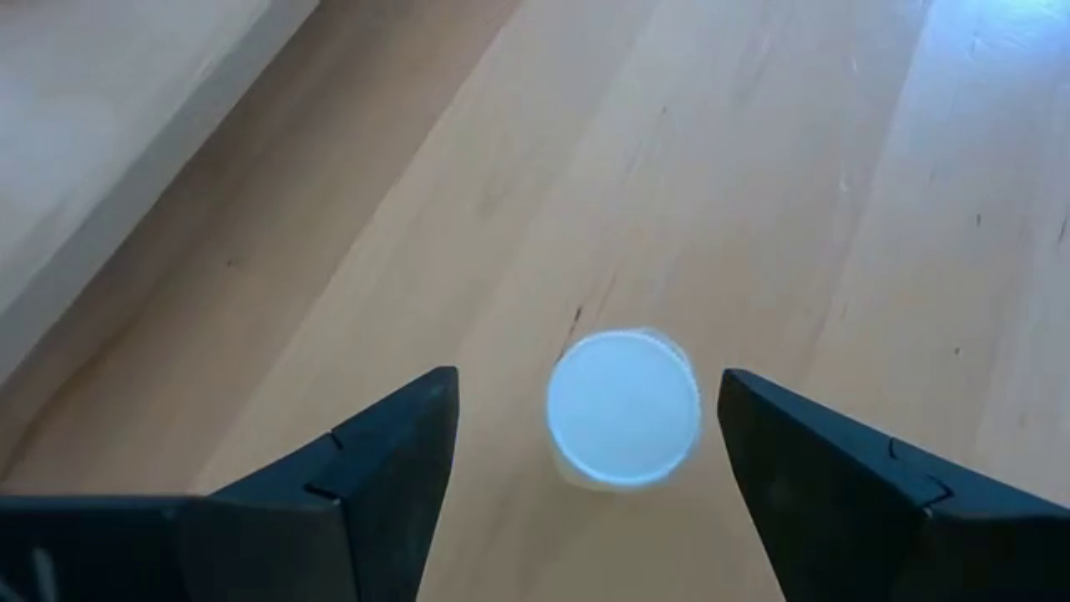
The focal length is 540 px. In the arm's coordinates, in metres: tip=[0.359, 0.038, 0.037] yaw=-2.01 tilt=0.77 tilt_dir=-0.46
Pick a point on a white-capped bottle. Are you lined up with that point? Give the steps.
White-capped bottle: at (622, 410)
Where the gripper would land if it went straight down: (590, 400)
Error right in the picture ~ 0.004 m
Error up in the picture ~ -0.006 m
Picture right, in the arm's axes = (cos(yaw), sin(yaw)) = (cos(-2.01), sin(-2.01)) = (-0.425, -0.905)
Picture up, in the arm's axes = (-sin(yaw), cos(yaw)) = (0.905, -0.425)
Move = error right * picture right + error up * picture up = 0.004 * (-0.425, -0.905) + (-0.006) * (0.905, -0.425) = (-0.007, -0.001) m
Goal = tip + move = (0.359, 0.038) + (-0.007, -0.001) = (0.352, 0.037) m
Distance to move = sqrt((-0.007)**2 + (-0.001)**2) = 0.007 m
Lined up (within 0.02 m)? 0.007 < 0.02, so yes
